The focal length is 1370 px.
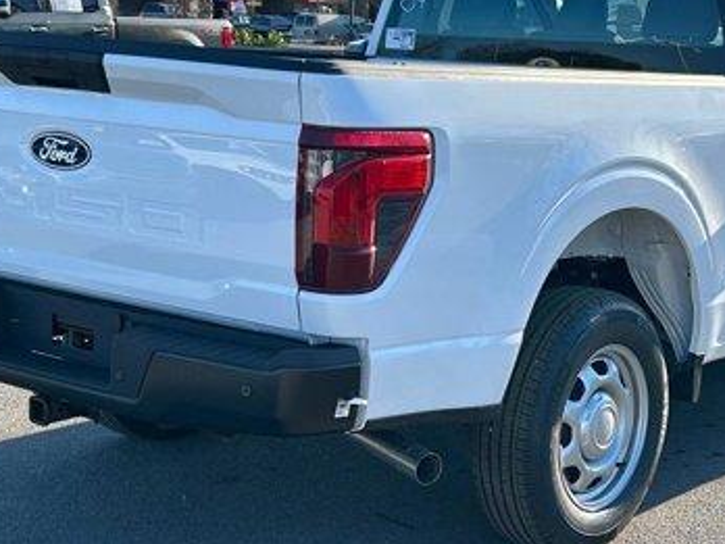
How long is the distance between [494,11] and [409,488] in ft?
6.43

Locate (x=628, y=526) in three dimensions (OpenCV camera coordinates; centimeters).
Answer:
(89, 85, 457)

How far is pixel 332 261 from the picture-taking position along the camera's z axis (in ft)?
11.1

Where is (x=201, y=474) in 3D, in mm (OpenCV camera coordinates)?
(-592, 744, 5144)

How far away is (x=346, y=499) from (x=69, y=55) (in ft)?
6.35

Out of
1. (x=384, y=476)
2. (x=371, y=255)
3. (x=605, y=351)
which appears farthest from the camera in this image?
(x=384, y=476)

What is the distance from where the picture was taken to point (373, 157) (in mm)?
3353

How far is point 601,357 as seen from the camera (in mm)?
4240

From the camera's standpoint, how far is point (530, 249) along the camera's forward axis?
3.77 m

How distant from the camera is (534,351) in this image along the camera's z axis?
3.98 metres

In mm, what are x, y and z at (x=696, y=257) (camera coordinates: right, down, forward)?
(1094, -46, 4415)

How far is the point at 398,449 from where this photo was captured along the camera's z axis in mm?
3940

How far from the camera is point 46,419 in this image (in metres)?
4.36

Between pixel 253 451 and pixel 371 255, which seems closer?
pixel 371 255

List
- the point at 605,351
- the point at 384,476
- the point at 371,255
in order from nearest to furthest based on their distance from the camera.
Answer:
the point at 371,255 < the point at 605,351 < the point at 384,476

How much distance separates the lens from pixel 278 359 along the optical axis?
11.1ft

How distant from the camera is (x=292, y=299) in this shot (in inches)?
135

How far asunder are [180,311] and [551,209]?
1.06 m

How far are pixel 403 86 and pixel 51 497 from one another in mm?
2276

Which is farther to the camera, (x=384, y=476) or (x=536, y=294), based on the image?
(x=384, y=476)

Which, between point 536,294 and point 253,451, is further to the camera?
point 253,451

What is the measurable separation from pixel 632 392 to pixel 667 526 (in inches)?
20.8

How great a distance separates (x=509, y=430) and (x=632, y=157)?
89 cm
